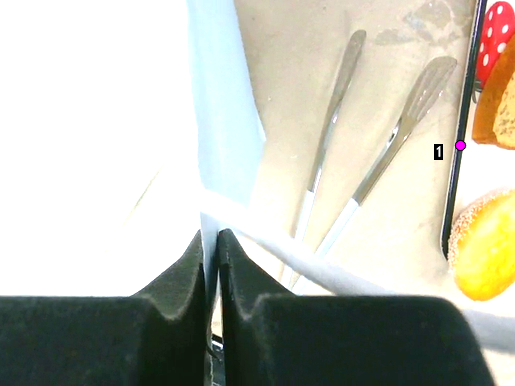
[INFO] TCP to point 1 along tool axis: 16.0cm
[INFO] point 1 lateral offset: Right 23.2cm
